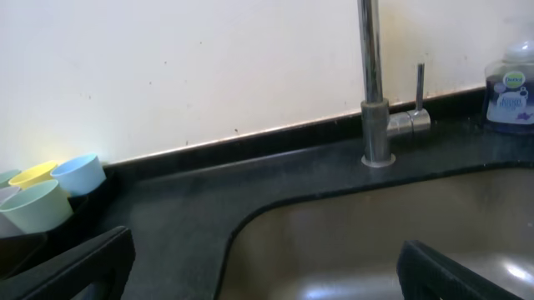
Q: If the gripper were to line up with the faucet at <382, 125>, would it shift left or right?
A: Right.
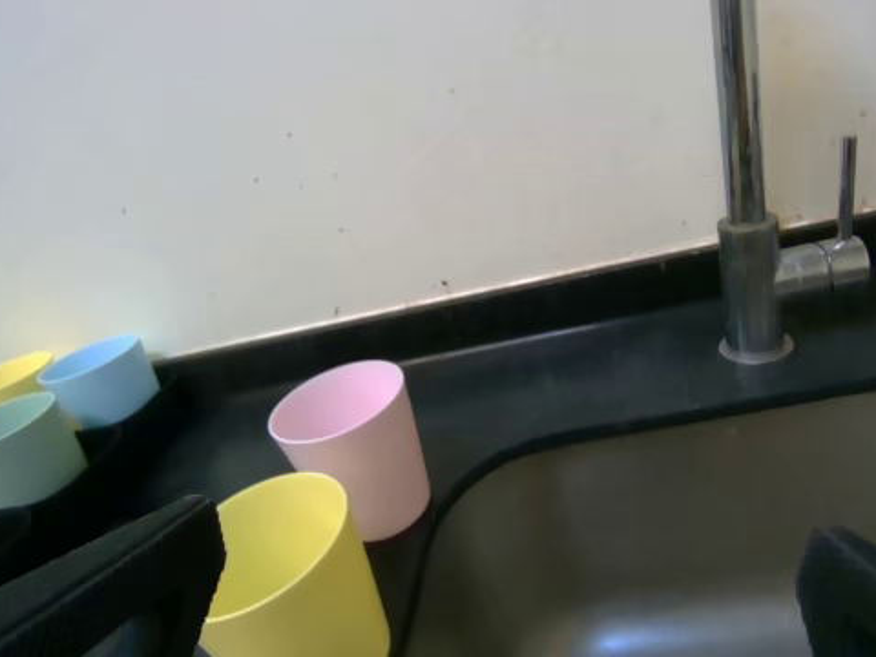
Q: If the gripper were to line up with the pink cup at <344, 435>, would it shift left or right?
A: Left.
